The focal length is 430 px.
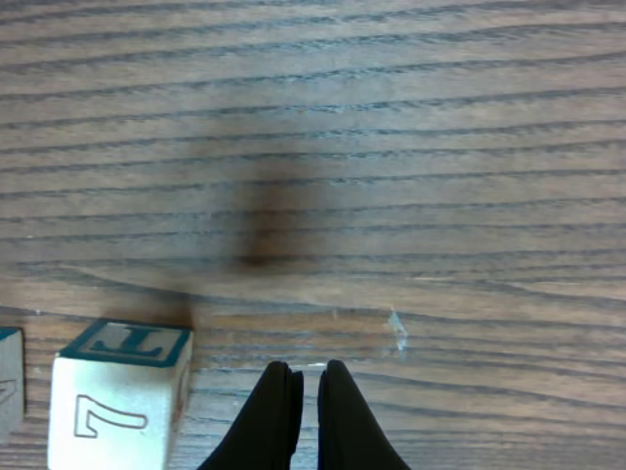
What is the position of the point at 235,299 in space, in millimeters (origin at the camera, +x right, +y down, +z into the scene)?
(-24, 20, 132)

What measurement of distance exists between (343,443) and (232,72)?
0.340 ft

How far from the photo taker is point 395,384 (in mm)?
141

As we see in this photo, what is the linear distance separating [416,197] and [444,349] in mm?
51

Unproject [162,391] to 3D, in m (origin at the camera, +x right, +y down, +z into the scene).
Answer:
(-0.037, 0.039, 0.103)

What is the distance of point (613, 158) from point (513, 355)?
0.07m

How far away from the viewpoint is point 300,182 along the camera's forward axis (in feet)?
0.42

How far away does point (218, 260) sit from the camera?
0.13m

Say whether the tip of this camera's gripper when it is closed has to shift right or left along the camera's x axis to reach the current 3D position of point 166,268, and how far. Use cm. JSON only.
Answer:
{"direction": "left", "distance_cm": 4.1}

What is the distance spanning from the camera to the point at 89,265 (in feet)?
0.41

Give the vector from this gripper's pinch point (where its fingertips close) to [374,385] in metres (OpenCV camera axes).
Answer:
(0.025, 0.016, 0.045)

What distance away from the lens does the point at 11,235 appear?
0.405 ft

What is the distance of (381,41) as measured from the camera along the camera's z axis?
4.97 inches

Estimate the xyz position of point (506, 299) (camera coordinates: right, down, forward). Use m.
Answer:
(0.063, 0.021, 0.140)

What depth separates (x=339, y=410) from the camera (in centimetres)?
7.0

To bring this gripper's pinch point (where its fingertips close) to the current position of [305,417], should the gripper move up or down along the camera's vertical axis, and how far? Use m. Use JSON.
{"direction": "down", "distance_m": 0.026}

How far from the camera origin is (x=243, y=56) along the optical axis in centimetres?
12.3

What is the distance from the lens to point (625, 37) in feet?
0.43

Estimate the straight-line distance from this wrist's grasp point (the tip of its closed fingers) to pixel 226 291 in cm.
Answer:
4.6

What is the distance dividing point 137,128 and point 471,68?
10.2 cm

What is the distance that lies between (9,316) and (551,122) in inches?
7.03

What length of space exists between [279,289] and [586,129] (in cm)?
10.8
